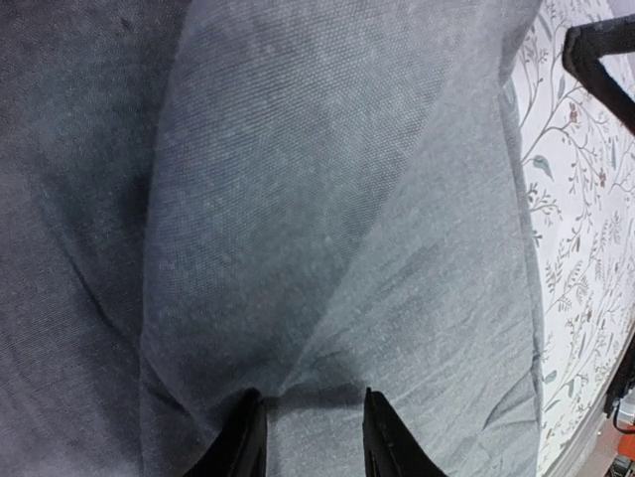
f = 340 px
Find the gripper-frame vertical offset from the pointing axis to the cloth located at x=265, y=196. 59 mm up
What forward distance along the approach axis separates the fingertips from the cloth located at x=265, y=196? about 18 mm
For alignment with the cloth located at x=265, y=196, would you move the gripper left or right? left
